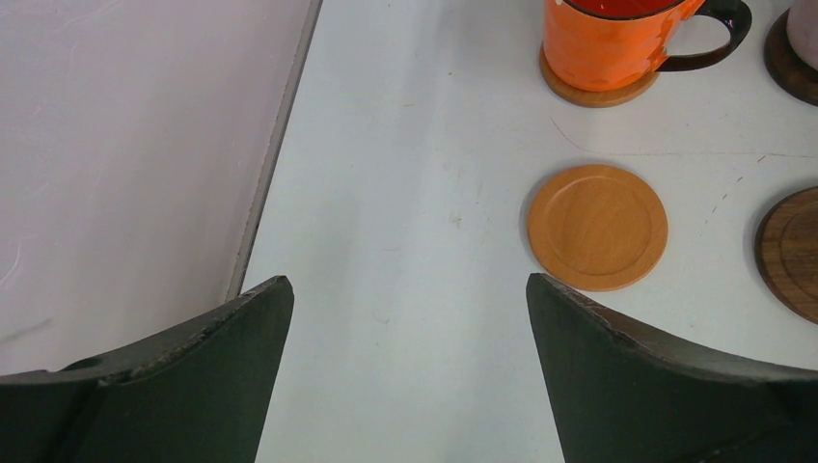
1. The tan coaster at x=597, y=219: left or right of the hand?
Confirmed: right.
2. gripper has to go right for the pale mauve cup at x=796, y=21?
yes
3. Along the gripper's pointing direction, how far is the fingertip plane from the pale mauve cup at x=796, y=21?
Looks like 7.8 inches.
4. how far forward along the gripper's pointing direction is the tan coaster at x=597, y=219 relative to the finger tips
4.3 inches forward.
